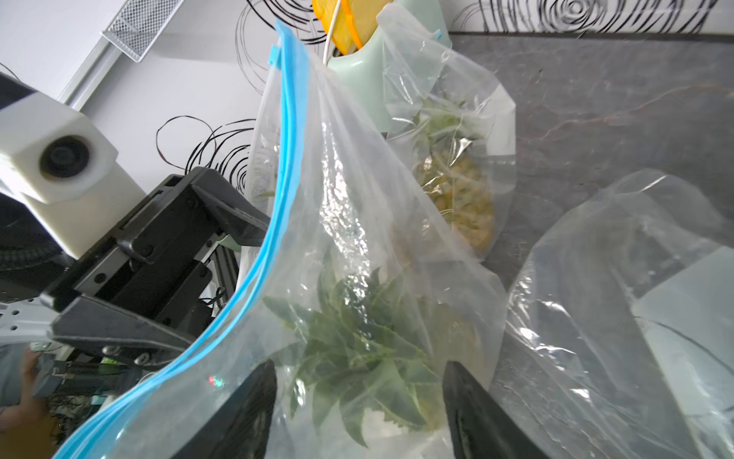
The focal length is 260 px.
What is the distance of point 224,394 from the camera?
13.3cm

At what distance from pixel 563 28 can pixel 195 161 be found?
780 millimetres

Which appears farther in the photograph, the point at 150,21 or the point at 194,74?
the point at 194,74

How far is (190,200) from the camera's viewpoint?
0.183 m

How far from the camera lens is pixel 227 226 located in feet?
0.664

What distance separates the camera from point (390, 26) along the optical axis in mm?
250

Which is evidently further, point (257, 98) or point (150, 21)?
point (257, 98)

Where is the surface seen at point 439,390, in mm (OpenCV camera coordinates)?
(48, 91, 153)

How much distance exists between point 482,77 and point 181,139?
62.6cm

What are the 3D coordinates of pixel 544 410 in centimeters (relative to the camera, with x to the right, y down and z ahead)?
(17.7, 16.3, 24.5)

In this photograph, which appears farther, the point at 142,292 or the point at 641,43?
the point at 641,43

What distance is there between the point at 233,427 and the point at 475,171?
29.0 cm

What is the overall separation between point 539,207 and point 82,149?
1.340 feet

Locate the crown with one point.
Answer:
(358, 341)

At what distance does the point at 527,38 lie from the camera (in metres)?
0.439

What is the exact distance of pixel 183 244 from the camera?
18.7cm

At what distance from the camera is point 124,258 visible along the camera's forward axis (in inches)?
6.34

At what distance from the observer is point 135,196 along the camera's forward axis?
6.75 inches
